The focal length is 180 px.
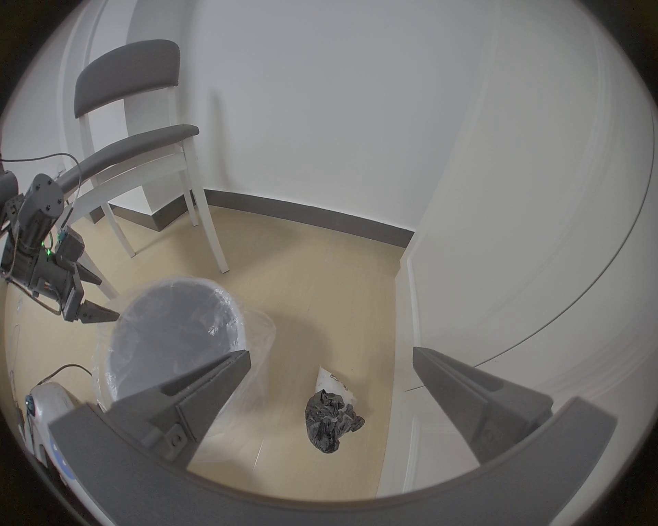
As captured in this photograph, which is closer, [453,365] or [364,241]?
[453,365]

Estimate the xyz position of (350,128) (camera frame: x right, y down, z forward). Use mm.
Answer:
(71, -447, 498)

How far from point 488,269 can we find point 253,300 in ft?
1.78

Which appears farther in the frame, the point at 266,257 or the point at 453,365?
the point at 266,257

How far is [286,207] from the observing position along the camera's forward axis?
765 mm

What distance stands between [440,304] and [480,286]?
96 millimetres

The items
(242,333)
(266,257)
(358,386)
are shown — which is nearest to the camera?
(242,333)

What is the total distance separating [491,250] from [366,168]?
1.732ft

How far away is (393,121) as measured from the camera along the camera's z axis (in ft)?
1.48

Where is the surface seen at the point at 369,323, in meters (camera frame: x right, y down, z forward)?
(0.120, 0.174, 0.500)

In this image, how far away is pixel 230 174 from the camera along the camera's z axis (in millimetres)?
700

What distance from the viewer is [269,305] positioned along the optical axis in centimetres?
49.6

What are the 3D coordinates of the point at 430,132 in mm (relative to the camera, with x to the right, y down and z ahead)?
(328, -425, 440)

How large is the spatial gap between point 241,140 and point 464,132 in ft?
2.46

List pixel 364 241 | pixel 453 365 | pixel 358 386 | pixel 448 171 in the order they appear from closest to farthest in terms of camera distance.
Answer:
1. pixel 453 365
2. pixel 448 171
3. pixel 358 386
4. pixel 364 241

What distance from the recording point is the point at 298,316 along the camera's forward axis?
1.597 ft

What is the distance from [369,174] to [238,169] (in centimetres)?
56.2

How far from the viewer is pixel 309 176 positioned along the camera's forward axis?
65.0 centimetres

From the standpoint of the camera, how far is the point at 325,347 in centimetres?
43.4

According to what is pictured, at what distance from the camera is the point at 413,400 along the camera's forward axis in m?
0.24

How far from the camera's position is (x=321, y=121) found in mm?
499

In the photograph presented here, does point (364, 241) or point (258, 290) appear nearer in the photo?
point (258, 290)

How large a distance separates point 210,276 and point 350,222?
23.02 inches
